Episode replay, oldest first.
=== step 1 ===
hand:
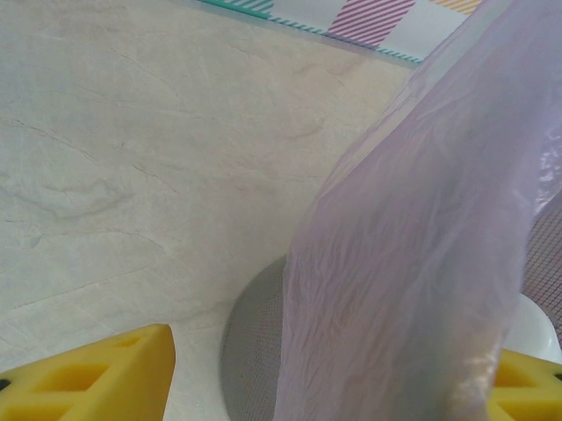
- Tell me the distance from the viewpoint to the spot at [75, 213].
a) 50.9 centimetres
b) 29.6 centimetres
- b) 29.6 centimetres
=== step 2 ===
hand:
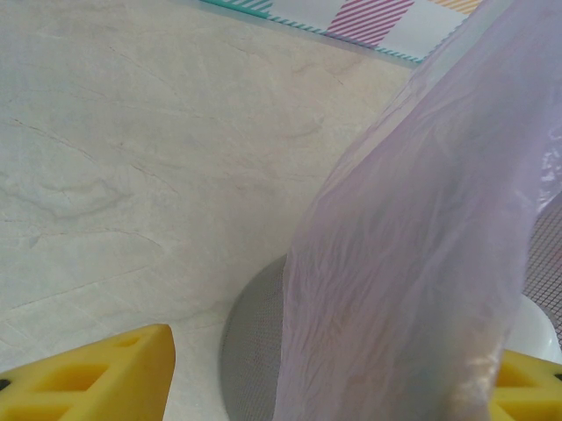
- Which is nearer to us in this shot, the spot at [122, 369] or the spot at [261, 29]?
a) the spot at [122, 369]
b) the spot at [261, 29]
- a) the spot at [122, 369]
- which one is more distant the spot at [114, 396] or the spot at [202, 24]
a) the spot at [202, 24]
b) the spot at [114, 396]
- a) the spot at [202, 24]
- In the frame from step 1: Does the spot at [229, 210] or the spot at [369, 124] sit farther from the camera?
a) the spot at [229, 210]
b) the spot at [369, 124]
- b) the spot at [369, 124]
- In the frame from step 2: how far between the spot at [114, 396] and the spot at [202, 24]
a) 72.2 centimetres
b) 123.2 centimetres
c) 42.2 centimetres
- c) 42.2 centimetres
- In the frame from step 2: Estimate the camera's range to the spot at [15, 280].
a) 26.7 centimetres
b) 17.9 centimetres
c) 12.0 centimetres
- a) 26.7 centimetres
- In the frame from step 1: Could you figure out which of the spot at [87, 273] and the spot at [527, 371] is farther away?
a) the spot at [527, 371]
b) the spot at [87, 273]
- b) the spot at [87, 273]
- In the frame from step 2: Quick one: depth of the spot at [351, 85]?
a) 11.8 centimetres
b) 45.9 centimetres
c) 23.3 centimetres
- b) 45.9 centimetres
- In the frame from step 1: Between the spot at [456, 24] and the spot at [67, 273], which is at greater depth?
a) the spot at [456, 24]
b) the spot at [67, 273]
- a) the spot at [456, 24]
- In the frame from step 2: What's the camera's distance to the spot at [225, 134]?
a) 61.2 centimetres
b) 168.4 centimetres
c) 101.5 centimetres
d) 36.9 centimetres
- d) 36.9 centimetres
